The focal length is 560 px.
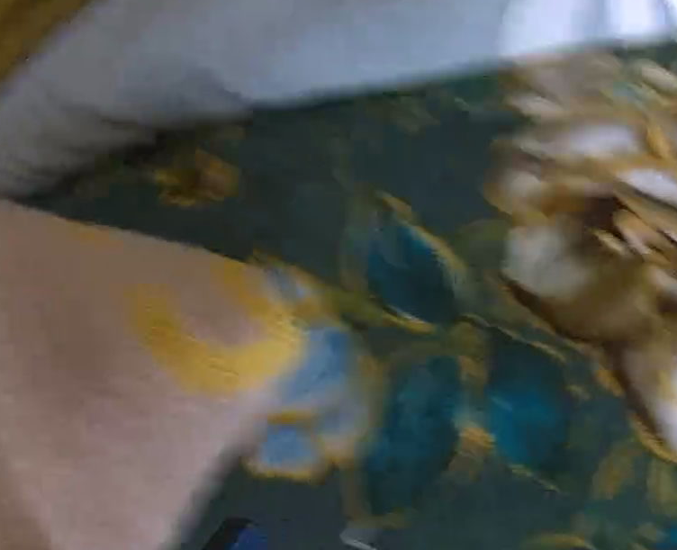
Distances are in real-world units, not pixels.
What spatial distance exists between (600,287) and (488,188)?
0.194 feet

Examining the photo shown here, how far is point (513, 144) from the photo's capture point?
21.5 cm

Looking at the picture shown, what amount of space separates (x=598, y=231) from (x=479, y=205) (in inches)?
1.90

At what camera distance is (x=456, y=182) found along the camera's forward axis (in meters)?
0.217

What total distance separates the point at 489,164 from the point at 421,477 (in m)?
0.125

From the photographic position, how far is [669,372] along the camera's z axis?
17.7 cm

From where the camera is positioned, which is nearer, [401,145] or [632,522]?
[632,522]

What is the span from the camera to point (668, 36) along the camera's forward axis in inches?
8.23

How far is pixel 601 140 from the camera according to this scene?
0.205 m

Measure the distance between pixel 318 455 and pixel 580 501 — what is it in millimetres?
97

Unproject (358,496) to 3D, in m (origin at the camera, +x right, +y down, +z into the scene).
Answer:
(0.005, 0.078, 0.187)

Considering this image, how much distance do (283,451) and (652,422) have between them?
13.8cm

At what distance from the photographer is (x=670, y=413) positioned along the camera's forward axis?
0.171 meters

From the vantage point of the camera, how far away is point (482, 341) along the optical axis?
19.7cm

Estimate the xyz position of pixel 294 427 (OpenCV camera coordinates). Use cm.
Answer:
(-1.7, 5.5, 20.1)

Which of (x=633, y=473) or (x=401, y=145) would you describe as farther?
(x=401, y=145)

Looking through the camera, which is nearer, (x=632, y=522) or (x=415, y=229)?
(x=632, y=522)

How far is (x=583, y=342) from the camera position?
18.8 centimetres

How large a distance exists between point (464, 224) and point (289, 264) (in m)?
0.071

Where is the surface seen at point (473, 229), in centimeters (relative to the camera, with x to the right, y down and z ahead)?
(5.2, -1.8, 21.1)

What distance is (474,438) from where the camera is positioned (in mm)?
186
